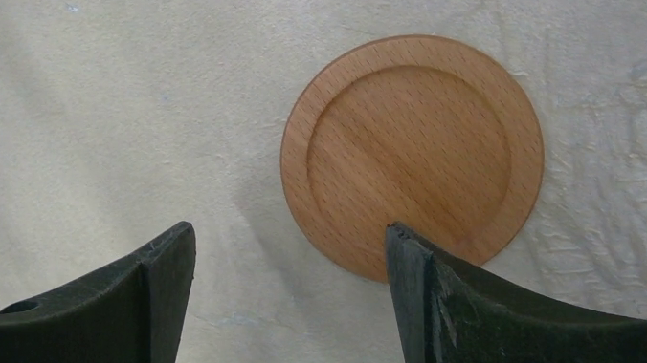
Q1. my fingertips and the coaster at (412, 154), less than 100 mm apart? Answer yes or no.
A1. Yes

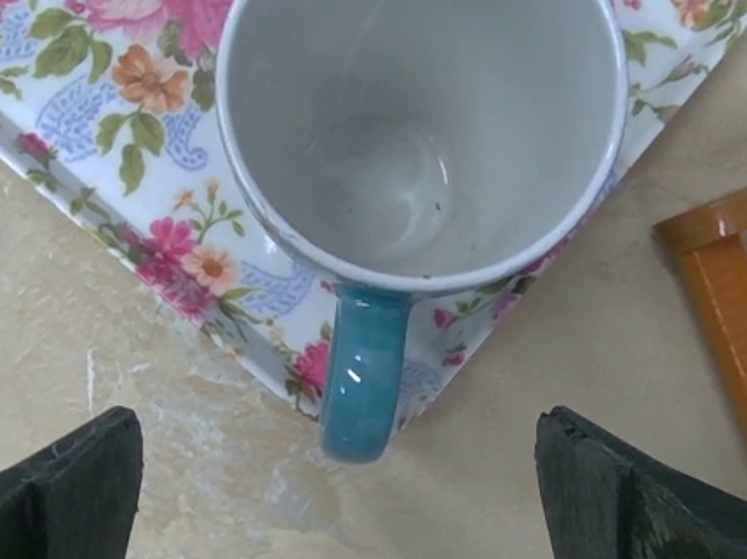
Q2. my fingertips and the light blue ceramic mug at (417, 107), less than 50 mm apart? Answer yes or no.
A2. No

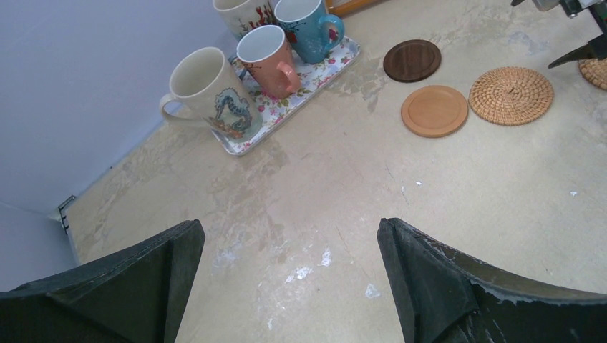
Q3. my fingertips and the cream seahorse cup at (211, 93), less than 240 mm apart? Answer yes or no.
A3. No

